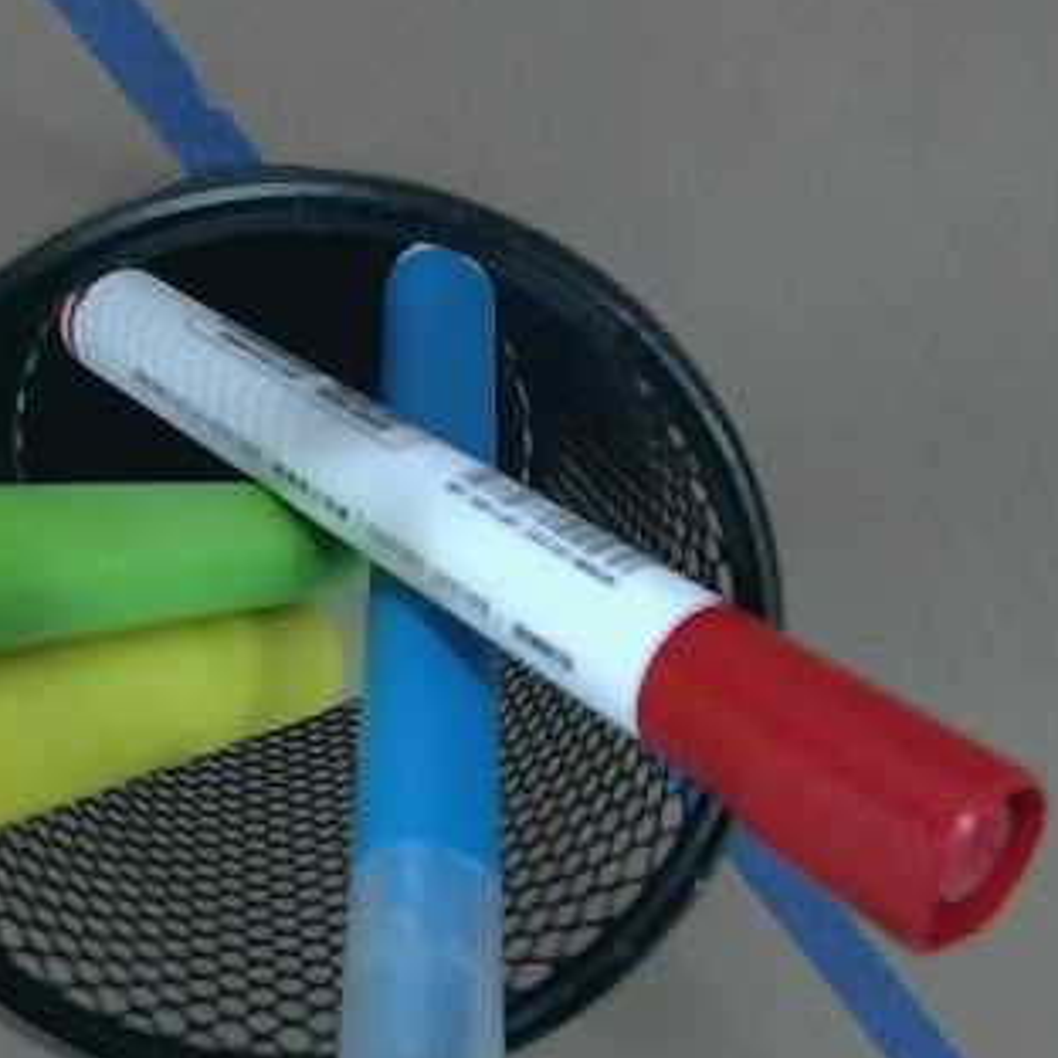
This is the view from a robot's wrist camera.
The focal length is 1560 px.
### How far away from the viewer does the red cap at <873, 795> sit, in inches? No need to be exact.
5 inches

